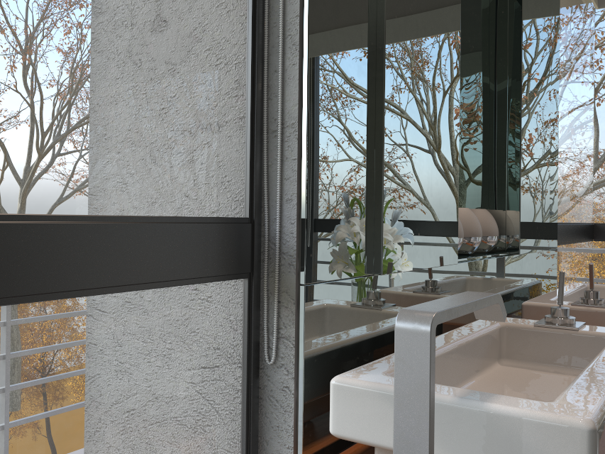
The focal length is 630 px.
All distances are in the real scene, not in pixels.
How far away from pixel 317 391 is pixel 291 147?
0.38 metres

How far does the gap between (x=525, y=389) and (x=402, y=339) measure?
0.65 m

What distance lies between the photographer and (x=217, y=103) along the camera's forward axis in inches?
204

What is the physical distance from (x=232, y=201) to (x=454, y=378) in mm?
4041

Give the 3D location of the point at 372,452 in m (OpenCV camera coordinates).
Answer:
(0.11, 0.36, 1.02)

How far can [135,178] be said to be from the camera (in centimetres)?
524

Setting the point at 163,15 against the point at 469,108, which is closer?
the point at 469,108

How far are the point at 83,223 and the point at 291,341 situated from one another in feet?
1.26

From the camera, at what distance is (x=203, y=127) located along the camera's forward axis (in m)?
5.32

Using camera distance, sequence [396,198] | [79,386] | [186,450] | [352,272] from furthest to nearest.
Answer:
[79,386]
[186,450]
[396,198]
[352,272]

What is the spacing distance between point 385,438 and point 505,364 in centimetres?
63

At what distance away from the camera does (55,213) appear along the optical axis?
2860 millimetres

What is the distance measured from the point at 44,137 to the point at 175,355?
621 inches

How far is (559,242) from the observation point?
2577 millimetres

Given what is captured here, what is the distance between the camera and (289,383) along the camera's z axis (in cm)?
96

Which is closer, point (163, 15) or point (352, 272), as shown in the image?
point (352, 272)

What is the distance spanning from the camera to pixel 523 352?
54.8 inches

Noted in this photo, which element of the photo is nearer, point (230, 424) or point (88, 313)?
point (230, 424)

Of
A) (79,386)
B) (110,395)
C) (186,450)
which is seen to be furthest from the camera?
(79,386)

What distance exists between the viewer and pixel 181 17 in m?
5.12

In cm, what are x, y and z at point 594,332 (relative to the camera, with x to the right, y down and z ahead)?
(60, 22, 132)

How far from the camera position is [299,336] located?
0.96 meters

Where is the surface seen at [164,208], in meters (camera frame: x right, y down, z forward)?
(-1.16, -0.16, 5.28)
